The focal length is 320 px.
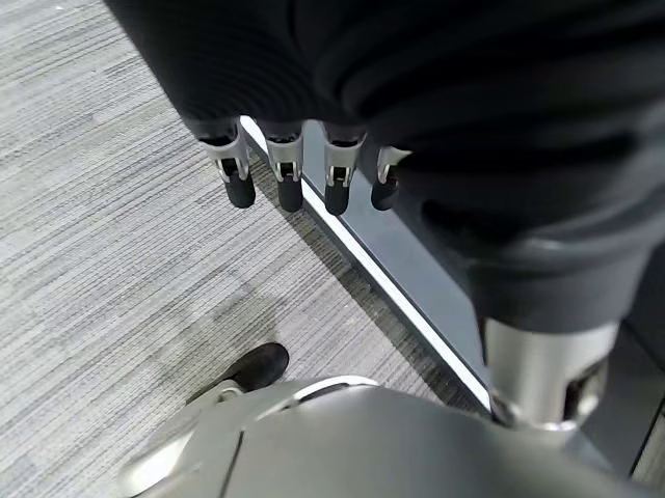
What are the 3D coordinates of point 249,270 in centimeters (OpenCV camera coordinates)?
(-15.1, 0.4, 54.7)

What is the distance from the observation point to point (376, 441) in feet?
0.272

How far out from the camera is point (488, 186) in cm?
6.0

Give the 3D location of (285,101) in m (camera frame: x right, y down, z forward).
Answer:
(-0.013, -0.041, 0.080)

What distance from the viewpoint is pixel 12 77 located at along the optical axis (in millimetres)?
536

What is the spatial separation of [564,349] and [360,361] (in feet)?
1.633

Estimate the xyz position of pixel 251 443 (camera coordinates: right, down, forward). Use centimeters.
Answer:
(-3.2, 6.4, 11.9)

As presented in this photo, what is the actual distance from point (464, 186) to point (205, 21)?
0.194 ft

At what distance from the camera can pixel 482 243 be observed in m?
0.067

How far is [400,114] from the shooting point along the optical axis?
0.061 meters

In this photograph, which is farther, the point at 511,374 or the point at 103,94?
the point at 103,94

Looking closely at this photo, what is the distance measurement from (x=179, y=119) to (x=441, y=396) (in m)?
0.673

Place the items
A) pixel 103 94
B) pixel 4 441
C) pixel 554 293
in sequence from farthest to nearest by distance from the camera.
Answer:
pixel 103 94
pixel 4 441
pixel 554 293

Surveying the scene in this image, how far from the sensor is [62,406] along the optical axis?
45.7 cm

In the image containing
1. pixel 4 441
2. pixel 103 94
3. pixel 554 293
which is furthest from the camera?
pixel 103 94

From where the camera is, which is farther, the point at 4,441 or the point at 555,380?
the point at 4,441

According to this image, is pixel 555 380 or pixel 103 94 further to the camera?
pixel 103 94

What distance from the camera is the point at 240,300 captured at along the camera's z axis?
0.534 m

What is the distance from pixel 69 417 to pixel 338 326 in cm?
40.5

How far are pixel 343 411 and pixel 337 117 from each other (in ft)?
0.289

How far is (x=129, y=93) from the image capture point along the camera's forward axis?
57.8 centimetres

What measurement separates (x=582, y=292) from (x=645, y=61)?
3.9 centimetres

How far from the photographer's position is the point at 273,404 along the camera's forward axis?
0.145 m
